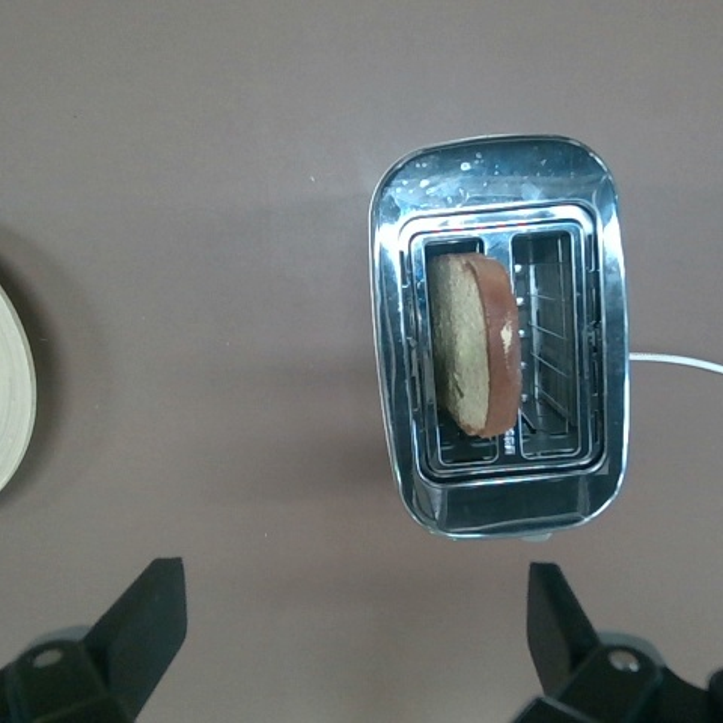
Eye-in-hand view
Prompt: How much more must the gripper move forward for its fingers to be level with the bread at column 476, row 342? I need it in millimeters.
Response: 164

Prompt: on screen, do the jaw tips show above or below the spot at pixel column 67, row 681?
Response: above

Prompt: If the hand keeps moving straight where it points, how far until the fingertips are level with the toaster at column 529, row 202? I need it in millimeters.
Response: 192

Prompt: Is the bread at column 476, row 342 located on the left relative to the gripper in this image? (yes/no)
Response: no

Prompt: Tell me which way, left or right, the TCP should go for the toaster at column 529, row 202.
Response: right

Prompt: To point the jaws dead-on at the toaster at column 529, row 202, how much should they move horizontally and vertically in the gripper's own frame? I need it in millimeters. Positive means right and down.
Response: (87, -133)

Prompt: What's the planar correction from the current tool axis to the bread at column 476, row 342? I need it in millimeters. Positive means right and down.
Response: (53, -53)

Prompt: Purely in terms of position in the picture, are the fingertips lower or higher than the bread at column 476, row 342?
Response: lower

